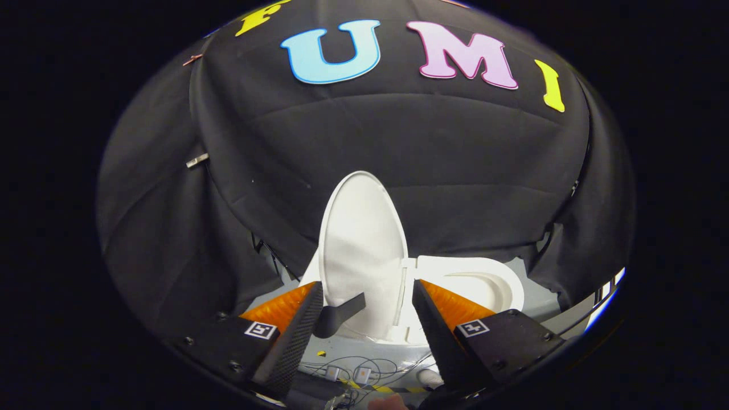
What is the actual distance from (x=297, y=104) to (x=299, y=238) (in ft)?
2.40

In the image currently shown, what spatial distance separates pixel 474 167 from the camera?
23.14 inches

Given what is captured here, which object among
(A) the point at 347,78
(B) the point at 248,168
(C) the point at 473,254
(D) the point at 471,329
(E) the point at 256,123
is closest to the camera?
(D) the point at 471,329

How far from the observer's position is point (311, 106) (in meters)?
0.47

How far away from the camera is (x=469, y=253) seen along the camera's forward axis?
3.167 feet

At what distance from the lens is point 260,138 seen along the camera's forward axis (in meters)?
0.54

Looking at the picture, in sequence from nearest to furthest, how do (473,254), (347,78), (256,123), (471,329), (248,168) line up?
1. (471,329)
2. (347,78)
3. (256,123)
4. (248,168)
5. (473,254)

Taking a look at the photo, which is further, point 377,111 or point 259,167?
point 259,167

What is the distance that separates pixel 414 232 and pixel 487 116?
0.65 m

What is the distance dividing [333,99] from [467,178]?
562 millimetres

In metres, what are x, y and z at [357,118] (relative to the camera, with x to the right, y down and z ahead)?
(-0.033, -0.326, 0.500)

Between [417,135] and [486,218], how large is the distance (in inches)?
22.40

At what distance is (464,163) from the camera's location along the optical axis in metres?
0.58

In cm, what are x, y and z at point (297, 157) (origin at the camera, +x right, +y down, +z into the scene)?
(-25.1, -22.4, 60.6)

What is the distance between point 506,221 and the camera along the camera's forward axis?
0.77 meters

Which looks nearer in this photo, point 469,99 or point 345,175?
point 469,99

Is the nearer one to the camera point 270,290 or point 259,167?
point 259,167

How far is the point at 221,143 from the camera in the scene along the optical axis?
20.38 inches

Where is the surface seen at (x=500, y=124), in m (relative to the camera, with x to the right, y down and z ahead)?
(0.449, -0.340, 0.444)

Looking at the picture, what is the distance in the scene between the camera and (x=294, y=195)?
2.412 feet

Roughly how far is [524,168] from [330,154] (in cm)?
76.7

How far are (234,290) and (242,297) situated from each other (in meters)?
0.10

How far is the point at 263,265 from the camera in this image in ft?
3.29
